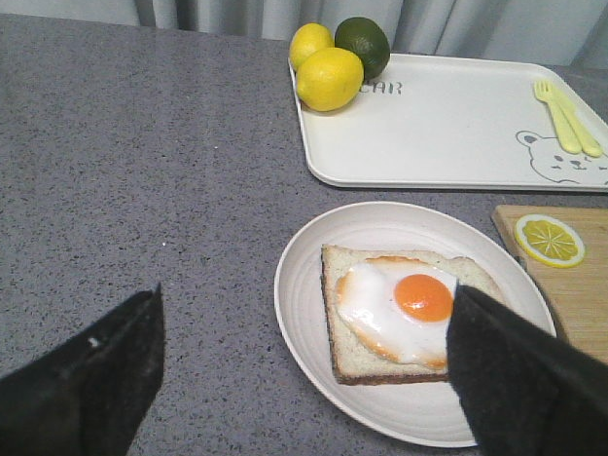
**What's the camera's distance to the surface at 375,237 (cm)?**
It's about 40.2 cm away.

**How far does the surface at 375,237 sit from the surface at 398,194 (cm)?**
Looks like 7.5 cm.

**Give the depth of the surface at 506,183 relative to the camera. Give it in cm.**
I'd estimate 47.1 cm.

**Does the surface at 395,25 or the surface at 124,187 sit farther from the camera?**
The more distant is the surface at 395,25.

